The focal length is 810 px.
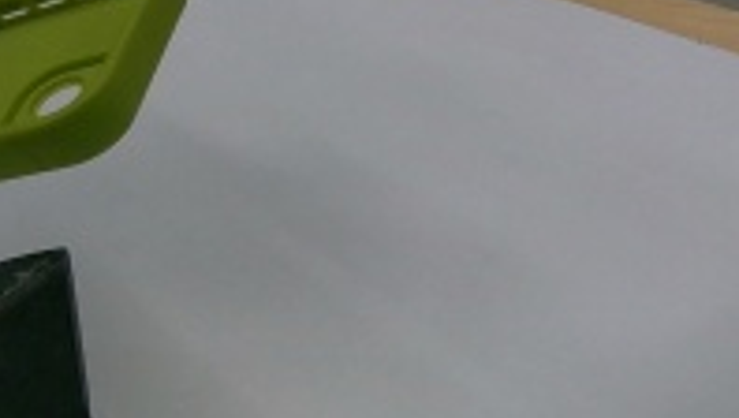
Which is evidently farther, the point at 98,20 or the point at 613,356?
the point at 613,356

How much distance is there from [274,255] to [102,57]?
139 mm

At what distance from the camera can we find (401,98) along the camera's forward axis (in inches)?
16.88

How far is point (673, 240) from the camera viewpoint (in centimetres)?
31.8

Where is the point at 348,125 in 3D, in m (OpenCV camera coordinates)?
(-0.010, -0.042, 0.412)

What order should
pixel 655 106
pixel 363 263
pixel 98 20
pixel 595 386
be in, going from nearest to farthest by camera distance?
pixel 98 20 → pixel 595 386 → pixel 363 263 → pixel 655 106

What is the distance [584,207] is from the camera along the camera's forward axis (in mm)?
341

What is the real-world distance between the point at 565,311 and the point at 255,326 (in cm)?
11.3

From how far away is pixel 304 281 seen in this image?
12.54 inches

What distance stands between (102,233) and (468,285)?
0.16 meters

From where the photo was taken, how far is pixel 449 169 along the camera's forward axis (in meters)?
0.37

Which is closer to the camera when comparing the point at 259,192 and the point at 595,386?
the point at 595,386

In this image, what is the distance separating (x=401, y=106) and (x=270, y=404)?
0.652 feet

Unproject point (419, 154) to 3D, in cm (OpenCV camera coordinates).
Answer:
(2.4, -2.5, 38.3)

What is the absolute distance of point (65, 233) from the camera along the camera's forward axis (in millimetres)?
357

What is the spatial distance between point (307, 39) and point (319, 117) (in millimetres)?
97

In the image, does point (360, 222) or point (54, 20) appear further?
point (360, 222)

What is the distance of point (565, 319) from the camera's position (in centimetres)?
29.0

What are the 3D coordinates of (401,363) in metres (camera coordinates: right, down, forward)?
(0.011, 0.053, 0.279)

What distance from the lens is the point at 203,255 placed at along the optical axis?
1.105ft

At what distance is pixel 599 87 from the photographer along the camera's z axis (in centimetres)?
42.1

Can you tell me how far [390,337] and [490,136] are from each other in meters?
0.14

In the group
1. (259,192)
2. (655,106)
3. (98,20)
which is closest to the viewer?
(98,20)
